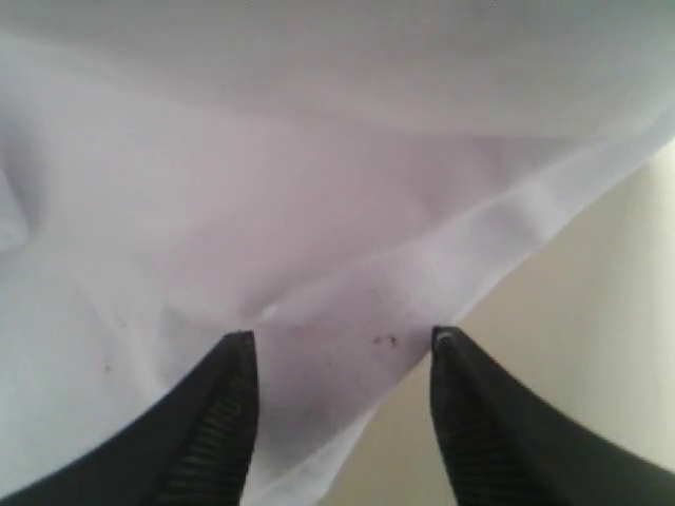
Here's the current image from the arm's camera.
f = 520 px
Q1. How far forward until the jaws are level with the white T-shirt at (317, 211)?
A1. around 1.8 inches

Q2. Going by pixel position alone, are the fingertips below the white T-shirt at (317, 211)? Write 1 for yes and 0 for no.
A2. 1

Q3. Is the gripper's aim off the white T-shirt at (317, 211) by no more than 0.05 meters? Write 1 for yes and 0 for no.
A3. 1

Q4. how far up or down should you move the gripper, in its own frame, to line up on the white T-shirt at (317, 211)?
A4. up by 0.9 inches

